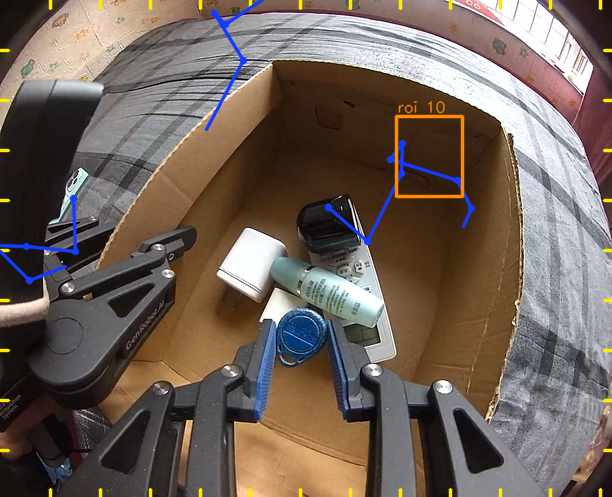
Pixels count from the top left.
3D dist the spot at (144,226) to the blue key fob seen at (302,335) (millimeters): 119
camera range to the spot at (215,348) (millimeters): 190
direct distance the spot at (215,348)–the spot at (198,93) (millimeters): 450
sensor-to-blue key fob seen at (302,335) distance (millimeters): 119
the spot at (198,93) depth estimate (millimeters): 335
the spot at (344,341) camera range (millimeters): 96
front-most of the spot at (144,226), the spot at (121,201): spot at (144,226)
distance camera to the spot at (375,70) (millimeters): 138
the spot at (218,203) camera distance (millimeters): 194
